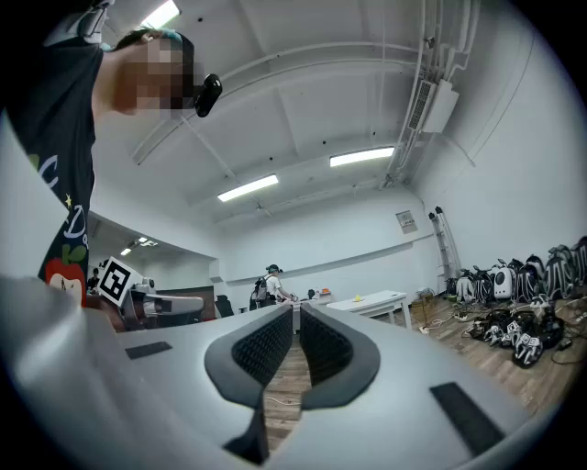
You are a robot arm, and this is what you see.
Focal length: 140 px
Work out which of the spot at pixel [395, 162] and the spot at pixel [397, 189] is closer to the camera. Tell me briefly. Closer: the spot at pixel [395, 162]
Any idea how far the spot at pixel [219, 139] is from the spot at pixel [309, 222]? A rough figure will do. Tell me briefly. Around 2.6m.
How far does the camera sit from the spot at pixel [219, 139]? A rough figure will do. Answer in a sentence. The spot at pixel [219, 139] sits about 1.9m away.
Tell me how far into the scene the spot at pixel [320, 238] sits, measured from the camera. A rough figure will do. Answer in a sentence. It's about 3.3m away.
